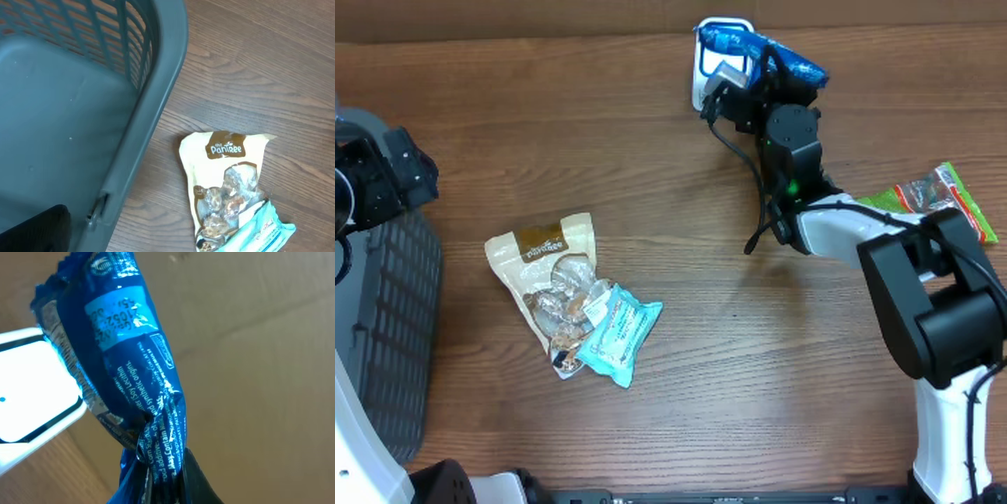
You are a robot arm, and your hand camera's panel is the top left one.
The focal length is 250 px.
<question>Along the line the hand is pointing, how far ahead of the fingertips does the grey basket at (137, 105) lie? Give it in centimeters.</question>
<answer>The grey basket at (137, 105) is 7.4 cm ahead.</answer>
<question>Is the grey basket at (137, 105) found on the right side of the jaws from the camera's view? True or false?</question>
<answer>False.</answer>
